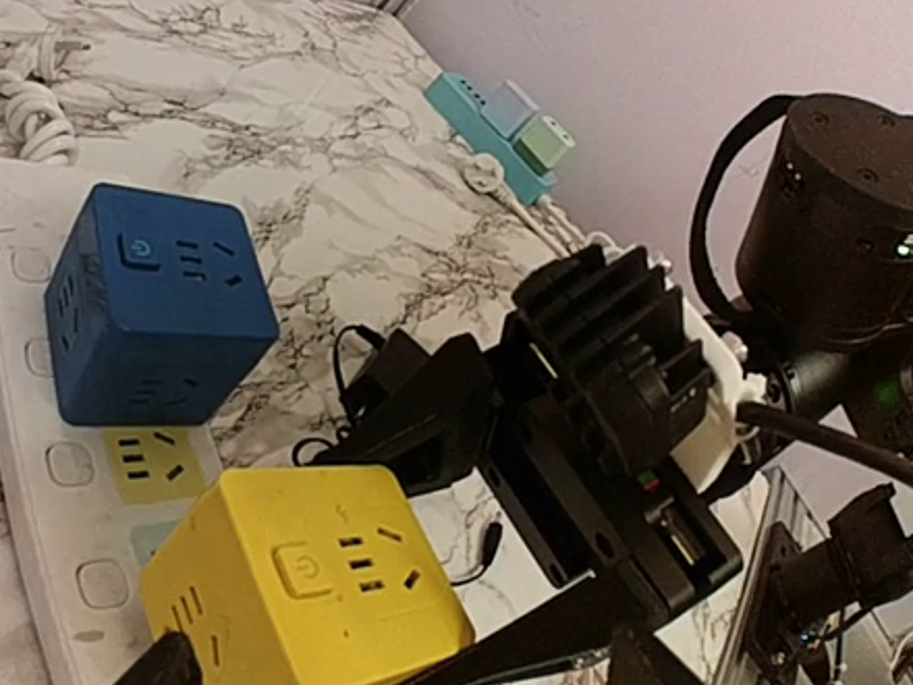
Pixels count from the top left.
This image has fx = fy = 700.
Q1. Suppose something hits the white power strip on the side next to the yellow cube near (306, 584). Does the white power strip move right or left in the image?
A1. Left.

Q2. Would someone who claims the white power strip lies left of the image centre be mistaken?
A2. No.

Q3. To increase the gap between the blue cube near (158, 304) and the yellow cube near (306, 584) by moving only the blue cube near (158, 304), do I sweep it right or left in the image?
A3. Left.

